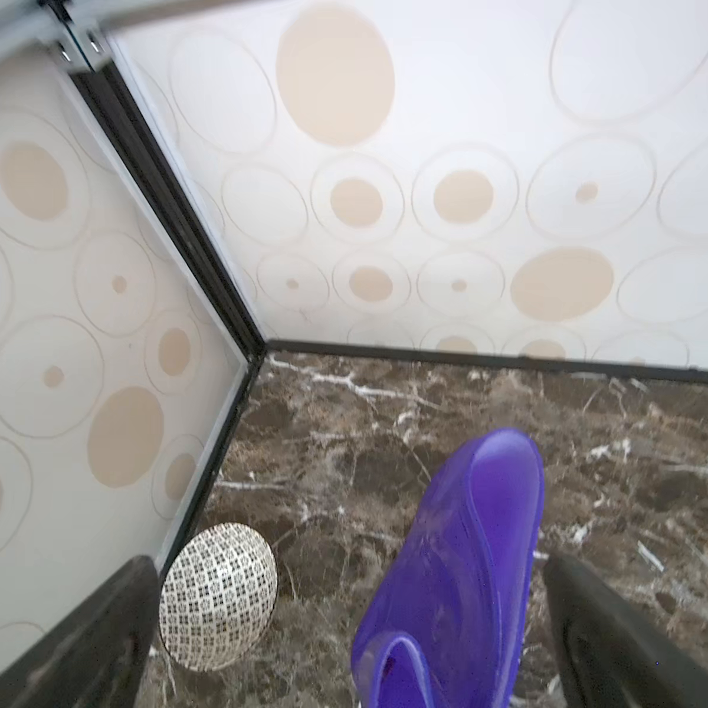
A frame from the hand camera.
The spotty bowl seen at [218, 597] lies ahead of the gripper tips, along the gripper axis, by 16.9cm.
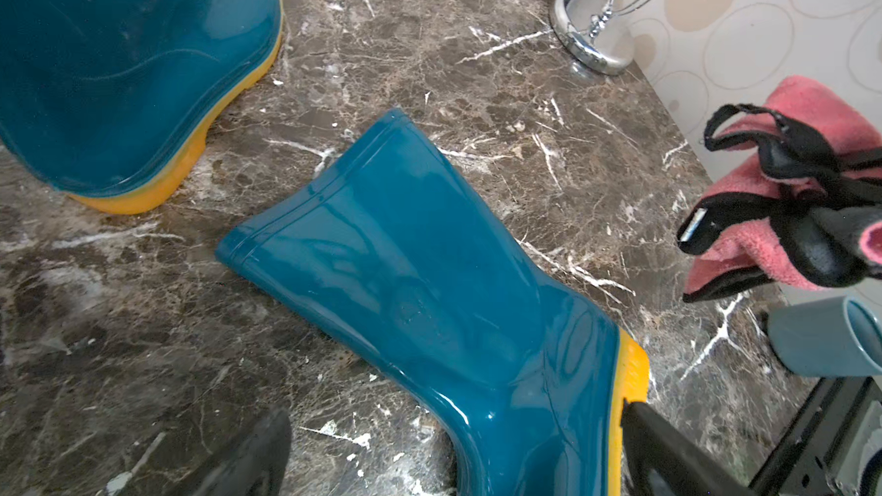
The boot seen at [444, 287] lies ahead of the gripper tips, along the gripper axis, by 14.0cm.
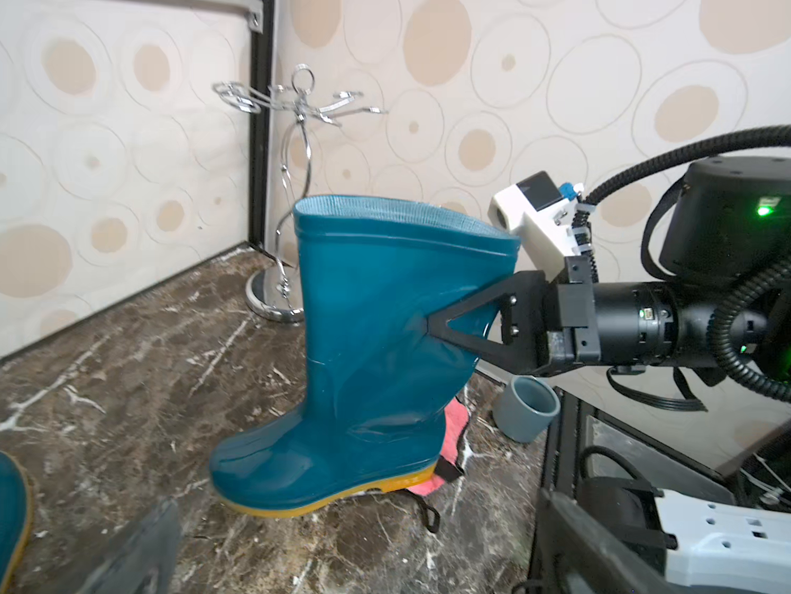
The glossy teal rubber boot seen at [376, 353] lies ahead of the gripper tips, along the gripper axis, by 15.8cm.
